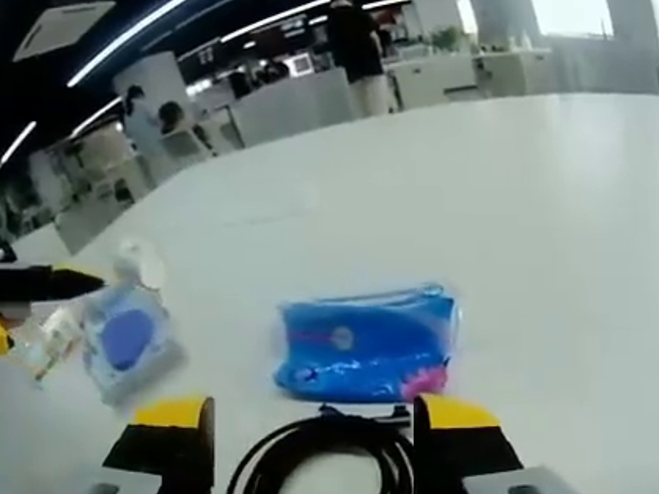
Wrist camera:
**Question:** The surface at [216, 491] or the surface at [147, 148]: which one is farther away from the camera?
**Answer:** the surface at [147, 148]

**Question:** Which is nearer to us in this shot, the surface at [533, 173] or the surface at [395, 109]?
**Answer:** the surface at [533, 173]

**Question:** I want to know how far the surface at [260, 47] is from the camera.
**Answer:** 9.8 feet

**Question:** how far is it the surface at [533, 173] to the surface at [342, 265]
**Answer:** 1.0 feet

